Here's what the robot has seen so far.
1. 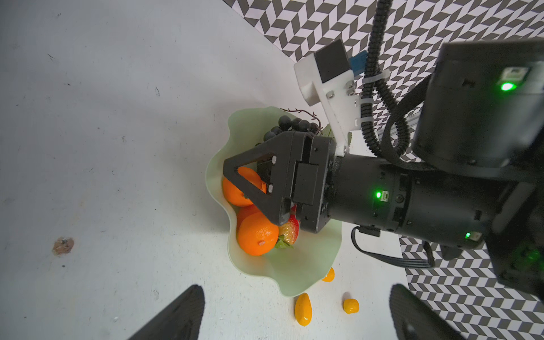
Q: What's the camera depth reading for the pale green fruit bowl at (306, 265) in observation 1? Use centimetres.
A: 26.1 centimetres, roughly.
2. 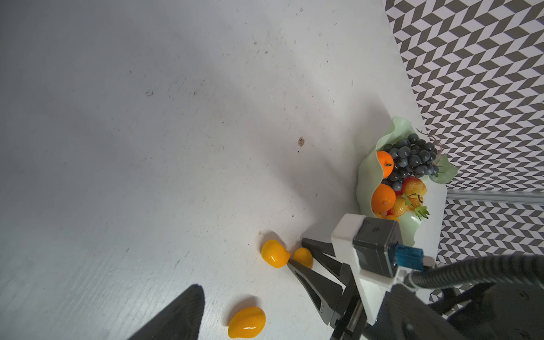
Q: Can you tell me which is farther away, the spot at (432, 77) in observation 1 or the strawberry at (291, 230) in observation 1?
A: The strawberry at (291, 230) in observation 1 is the farther one.
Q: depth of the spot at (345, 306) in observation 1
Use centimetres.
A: Approximately 36.3 centimetres.
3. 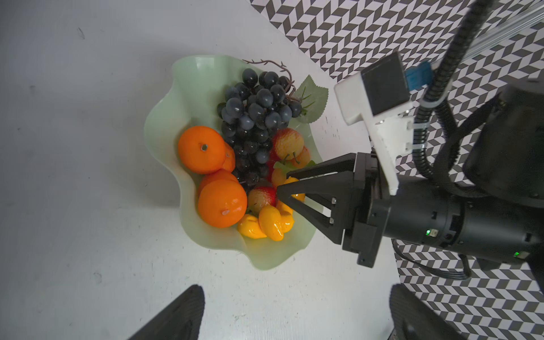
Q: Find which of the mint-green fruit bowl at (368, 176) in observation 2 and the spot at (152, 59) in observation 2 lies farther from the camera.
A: The mint-green fruit bowl at (368, 176) in observation 2.
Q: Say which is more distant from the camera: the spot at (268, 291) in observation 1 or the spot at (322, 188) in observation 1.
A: The spot at (268, 291) in observation 1 is deeper.
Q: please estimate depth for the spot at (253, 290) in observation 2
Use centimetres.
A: It's about 21.8 centimetres away.
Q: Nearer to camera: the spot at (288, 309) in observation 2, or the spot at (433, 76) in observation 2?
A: the spot at (288, 309) in observation 2
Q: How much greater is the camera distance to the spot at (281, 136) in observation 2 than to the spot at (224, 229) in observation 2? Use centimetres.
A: My estimate is 4.3 centimetres.
